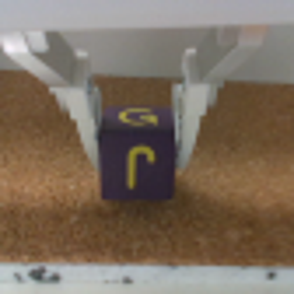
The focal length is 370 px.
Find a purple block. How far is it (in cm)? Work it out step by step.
Pixel: (138, 148)
Edges: (103, 154), (173, 154)
Size in the image = 173 - 103 = 70 px
Actual size ~ 3.5 cm
Distance from the camera = focal length * actual size / size in the image = 370 * 3.5 / 70 = 18.5 cm
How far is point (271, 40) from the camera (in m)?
0.420
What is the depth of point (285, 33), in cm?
41.6
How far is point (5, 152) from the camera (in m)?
0.240
